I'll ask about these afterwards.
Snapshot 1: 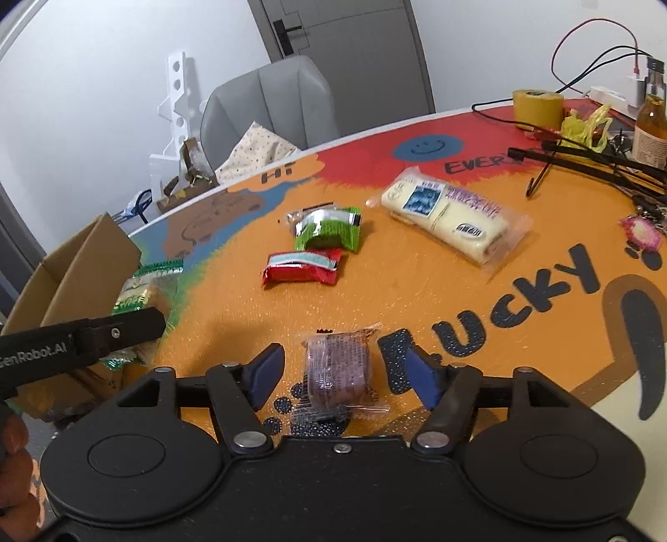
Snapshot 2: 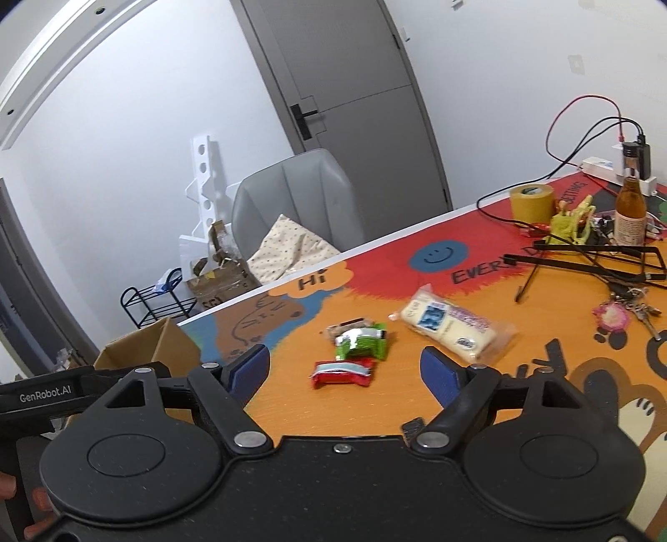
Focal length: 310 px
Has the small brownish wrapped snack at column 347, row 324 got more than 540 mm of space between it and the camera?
nope

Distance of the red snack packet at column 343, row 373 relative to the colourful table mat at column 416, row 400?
I'd say 84 mm.

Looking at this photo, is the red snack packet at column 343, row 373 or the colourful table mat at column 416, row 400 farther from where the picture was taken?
The red snack packet.

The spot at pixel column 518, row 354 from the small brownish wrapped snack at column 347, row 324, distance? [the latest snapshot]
About 201 mm.

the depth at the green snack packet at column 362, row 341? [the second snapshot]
Its depth is about 338 mm.

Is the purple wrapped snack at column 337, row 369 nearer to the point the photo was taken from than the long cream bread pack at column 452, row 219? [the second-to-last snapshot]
yep

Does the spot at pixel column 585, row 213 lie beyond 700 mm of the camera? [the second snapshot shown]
nope

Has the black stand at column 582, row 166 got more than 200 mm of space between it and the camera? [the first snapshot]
yep

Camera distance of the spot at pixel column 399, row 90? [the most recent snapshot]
Depth: 1694 mm.

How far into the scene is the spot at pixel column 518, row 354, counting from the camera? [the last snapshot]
About 266 mm from the camera.

